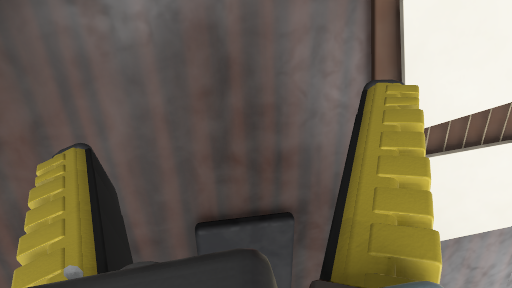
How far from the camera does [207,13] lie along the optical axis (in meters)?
0.358

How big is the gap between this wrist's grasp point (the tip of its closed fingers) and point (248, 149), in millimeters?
298

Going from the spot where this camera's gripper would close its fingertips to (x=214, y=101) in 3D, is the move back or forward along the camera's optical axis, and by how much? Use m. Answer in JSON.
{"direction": "forward", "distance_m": 0.261}

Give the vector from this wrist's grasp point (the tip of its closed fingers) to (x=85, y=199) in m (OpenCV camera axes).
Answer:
(-0.042, 0.018, -0.036)

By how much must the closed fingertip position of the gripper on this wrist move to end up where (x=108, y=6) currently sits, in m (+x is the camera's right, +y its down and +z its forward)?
(-0.135, -0.135, 0.198)

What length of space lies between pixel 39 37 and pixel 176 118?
6.15 inches

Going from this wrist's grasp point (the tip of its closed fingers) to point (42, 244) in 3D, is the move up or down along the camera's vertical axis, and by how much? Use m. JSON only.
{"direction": "down", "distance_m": 0.027}

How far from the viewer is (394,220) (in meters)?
0.075

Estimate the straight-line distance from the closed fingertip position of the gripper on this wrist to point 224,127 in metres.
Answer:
0.280

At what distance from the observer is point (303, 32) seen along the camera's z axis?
1.258 feet

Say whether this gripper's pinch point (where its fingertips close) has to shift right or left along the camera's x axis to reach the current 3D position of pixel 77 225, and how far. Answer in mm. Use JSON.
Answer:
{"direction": "left", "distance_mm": 39}

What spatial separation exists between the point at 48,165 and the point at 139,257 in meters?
0.407

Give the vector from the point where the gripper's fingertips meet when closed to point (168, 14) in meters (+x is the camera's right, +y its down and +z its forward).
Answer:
(-0.079, -0.131, 0.210)

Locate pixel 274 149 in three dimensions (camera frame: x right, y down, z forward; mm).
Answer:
(24, 7, 446)

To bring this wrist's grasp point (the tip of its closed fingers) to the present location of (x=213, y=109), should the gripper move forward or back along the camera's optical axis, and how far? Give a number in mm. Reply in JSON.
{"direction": "forward", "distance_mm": 265}

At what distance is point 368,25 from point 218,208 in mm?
298

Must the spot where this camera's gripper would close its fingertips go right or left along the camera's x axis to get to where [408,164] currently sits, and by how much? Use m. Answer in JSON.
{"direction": "right", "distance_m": 0.049}

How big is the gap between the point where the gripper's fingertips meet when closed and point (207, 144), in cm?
28.9

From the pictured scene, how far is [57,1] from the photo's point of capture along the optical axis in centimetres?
33.1

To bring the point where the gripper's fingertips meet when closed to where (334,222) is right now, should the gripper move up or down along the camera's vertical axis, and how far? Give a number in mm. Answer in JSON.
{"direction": "down", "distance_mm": 19}
